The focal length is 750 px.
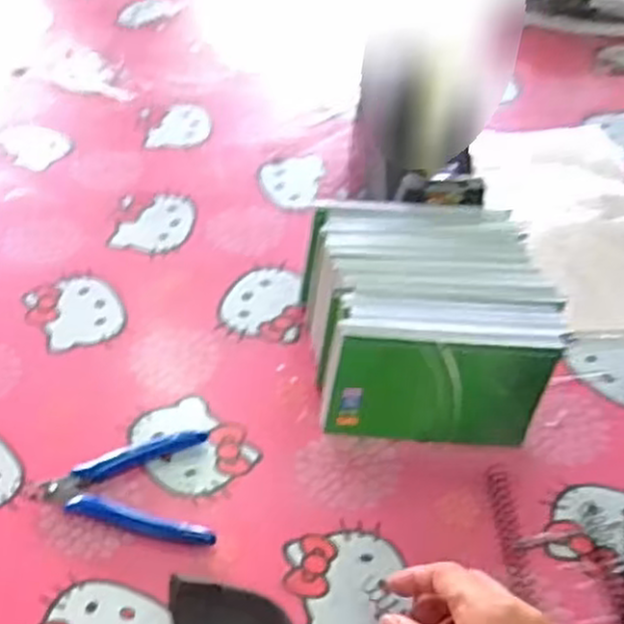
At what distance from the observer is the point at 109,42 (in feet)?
2.95

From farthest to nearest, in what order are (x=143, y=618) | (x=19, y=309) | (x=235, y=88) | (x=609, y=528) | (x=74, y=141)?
(x=235, y=88) → (x=74, y=141) → (x=19, y=309) → (x=609, y=528) → (x=143, y=618)

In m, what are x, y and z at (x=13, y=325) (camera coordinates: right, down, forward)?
(-0.232, 0.009, 0.555)

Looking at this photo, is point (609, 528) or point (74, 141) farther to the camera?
point (74, 141)

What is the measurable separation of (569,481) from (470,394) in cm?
8.6

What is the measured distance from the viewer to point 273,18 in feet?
3.15

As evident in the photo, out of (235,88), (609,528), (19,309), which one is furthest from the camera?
(235,88)

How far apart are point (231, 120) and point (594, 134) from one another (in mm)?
338

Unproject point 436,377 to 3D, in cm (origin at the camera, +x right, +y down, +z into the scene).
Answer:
(7.4, 4.5, 50.0)

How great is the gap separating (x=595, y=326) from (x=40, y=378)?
420mm

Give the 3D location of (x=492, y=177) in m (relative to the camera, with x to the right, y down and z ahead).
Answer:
(0.151, -0.110, 0.761)

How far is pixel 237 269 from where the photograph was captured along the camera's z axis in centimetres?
63.6

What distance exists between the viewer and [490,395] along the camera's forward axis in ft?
1.67

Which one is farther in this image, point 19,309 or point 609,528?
point 19,309

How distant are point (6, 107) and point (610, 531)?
68.3cm

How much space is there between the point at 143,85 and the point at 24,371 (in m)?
0.42

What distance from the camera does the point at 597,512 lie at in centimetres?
50.0

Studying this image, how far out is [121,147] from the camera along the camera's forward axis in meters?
0.74

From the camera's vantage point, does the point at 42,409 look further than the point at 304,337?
No

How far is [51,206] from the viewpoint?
66.8 centimetres

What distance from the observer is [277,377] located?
0.55 meters

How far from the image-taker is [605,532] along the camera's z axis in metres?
0.49

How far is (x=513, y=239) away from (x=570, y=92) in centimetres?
37.4
